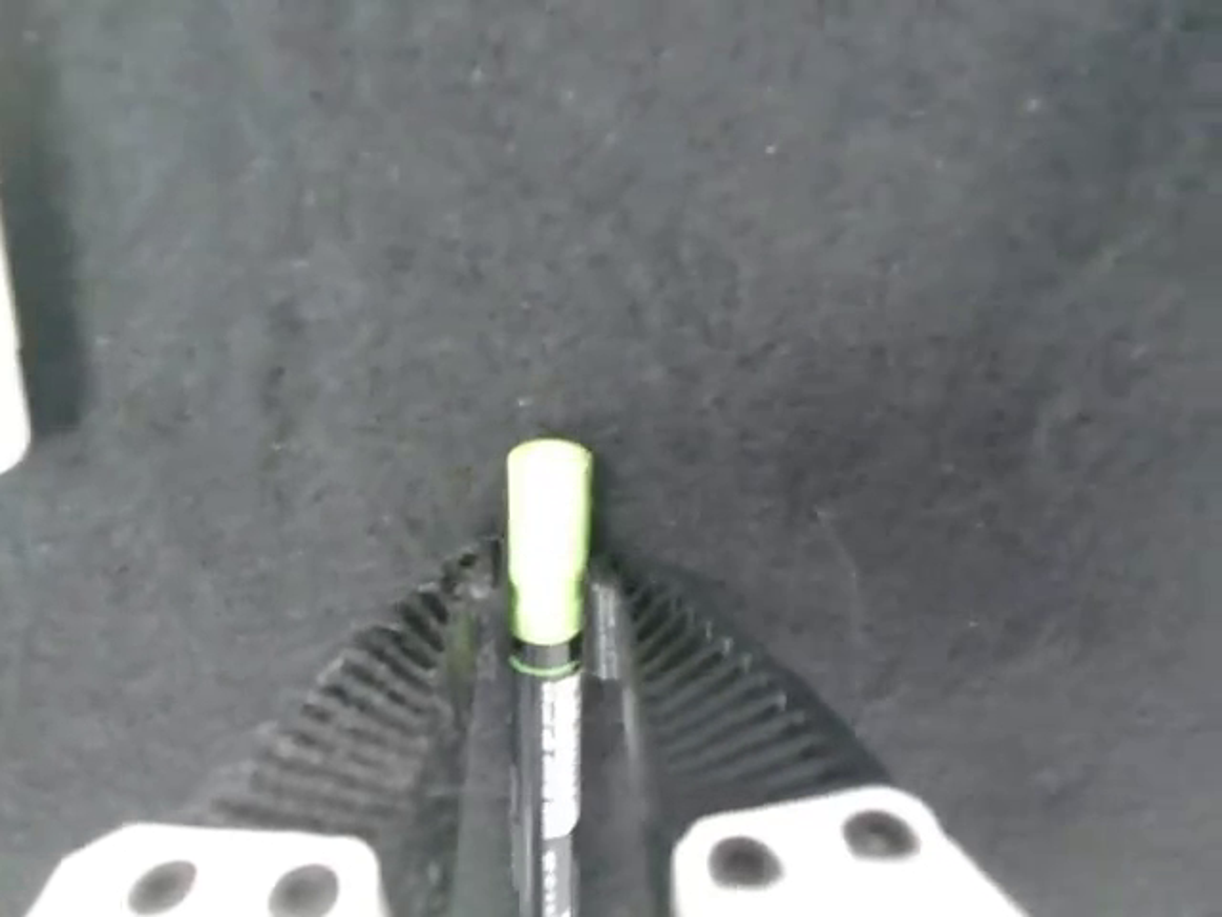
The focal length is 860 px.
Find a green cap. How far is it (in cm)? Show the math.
Location: (548, 535)
Edge pixels: (549, 438), (549, 644)
Size in the image = 644 - 438 = 206 px
Physical size ≈ 2.8 cm
Distance = focal length * physical size / size in the image = 860 * 2.8 / 206 = 11.7 cm
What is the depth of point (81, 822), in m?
0.139
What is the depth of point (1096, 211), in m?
0.099
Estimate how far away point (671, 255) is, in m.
0.100
